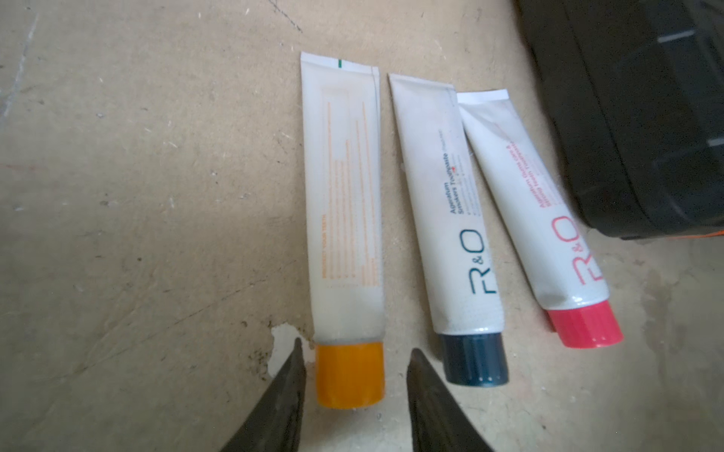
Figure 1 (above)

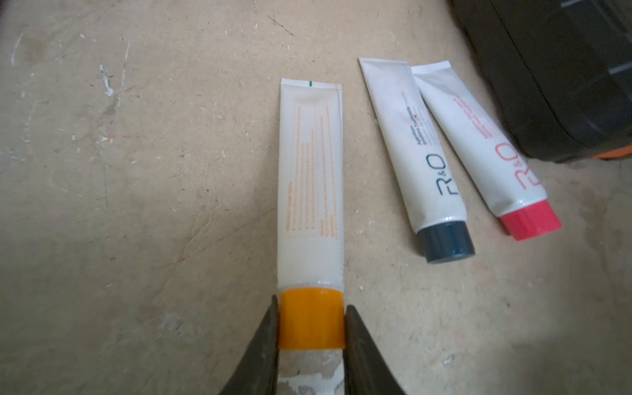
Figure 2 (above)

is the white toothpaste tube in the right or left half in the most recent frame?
right

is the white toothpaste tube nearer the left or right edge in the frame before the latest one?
right

